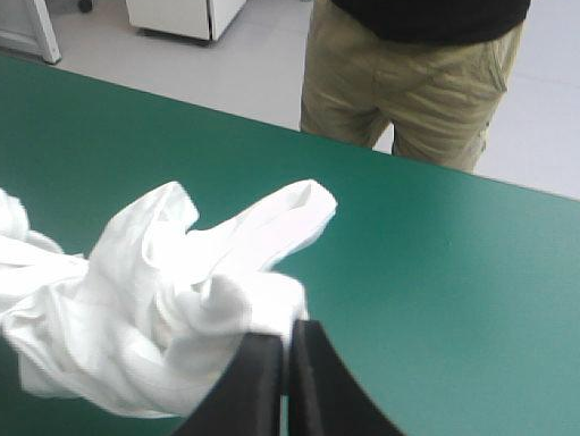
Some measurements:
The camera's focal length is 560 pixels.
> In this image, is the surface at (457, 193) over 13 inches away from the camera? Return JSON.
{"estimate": true}
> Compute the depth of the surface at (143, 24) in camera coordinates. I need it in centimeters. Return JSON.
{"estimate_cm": 253.5}
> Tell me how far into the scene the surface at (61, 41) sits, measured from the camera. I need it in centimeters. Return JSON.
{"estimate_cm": 252.4}
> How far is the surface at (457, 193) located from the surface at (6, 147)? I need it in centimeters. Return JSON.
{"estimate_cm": 62.8}
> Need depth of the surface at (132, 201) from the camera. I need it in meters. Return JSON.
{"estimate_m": 0.723}
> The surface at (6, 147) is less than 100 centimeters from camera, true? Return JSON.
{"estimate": true}
